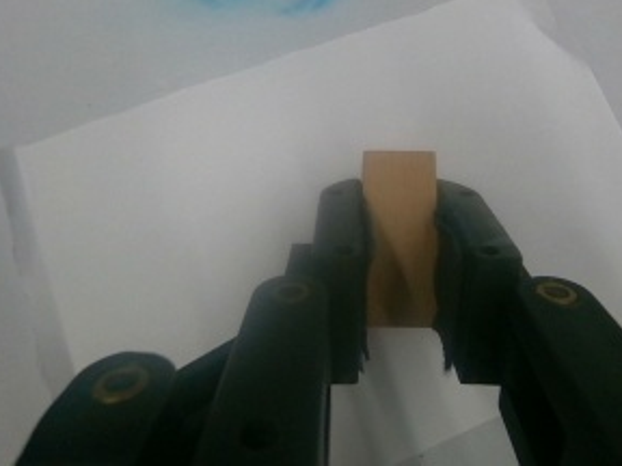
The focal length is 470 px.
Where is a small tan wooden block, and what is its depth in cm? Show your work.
Location: (398, 231)
Edges: (399, 152), (399, 326)
Size in the image = 326 − 152 = 174 px
Physical size ≈ 3.4 cm
Depth = focal length × physical size ÷ size in the image = 470 × 3.4 ÷ 174 = 9.2 cm
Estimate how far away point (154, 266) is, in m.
0.111
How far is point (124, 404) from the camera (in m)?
0.056
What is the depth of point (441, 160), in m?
0.120
